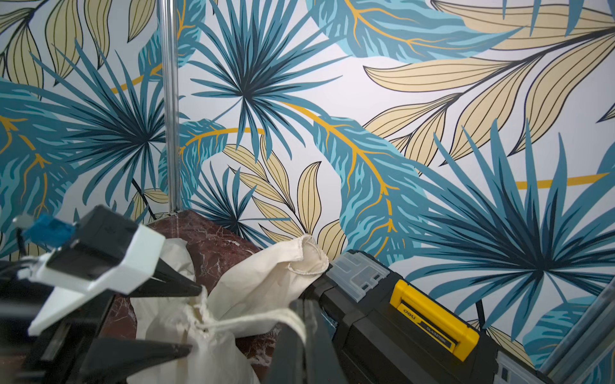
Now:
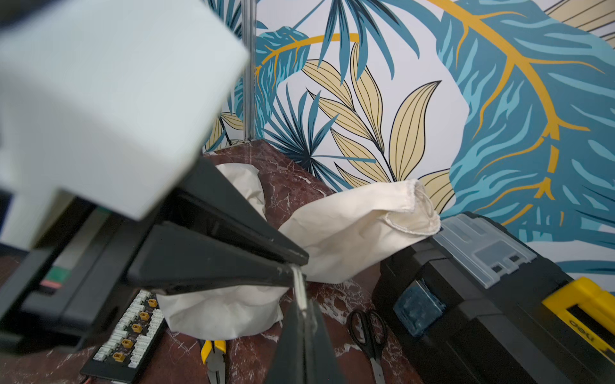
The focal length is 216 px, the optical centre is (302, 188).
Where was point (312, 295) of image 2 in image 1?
[245, 351]
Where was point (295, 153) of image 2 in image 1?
[223, 219]
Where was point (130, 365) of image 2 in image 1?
out of view
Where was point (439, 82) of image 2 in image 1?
[320, 162]
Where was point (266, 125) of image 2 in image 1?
[193, 196]
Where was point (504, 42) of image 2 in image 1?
[349, 140]
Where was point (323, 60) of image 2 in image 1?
[239, 144]
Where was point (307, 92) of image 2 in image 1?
[228, 168]
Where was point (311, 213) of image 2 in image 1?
[234, 274]
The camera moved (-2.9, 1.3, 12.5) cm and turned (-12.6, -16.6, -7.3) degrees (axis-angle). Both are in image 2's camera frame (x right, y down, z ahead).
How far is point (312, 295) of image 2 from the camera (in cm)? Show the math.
Same point in image 1: (245, 351)
Lens distortion: small, but non-square pixels can throw off triangulation
Depth: about 41.4 cm
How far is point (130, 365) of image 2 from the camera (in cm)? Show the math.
Same point in image 1: out of view, so can't triangulate
Depth: about 28.7 cm
